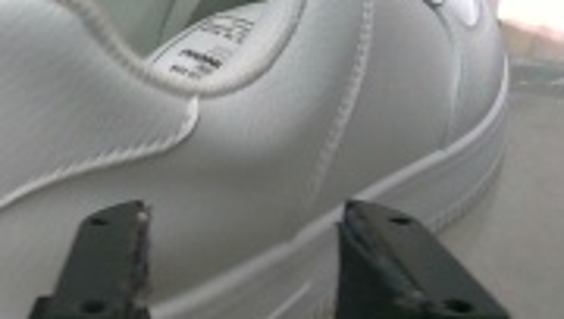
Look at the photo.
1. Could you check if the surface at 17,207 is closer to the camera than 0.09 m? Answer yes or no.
No
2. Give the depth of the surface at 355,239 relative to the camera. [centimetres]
Around 9.6 cm
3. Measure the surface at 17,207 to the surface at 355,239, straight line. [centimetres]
Around 6.6 cm
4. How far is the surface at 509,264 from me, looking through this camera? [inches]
Around 8.8 in
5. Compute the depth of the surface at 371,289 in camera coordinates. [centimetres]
Around 8.9 cm
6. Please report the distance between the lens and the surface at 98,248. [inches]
Around 3.2 in
